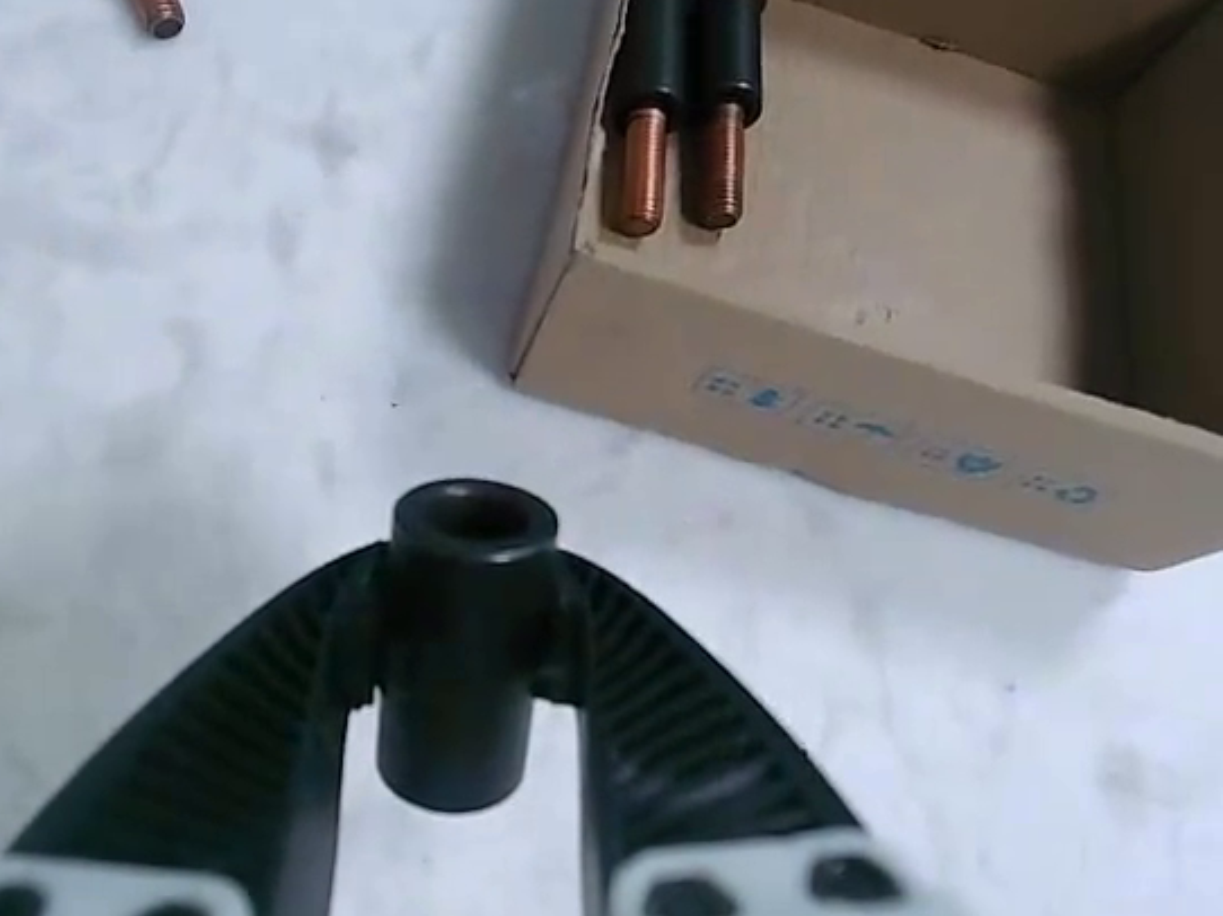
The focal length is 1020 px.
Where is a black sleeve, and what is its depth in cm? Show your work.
Location: (461, 664)
Endpoints: (477, 811), (486, 482)
Span in the image = sqrt((486 - 477)^2 + (811 - 482)^2) = 329 px
True span ≈ 4.3 cm
Depth = focal length * true span / span in the image = 1020 * 4.3 / 329 = 13.3 cm
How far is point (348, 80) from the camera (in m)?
0.241
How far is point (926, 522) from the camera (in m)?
0.225
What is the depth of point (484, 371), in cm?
21.7
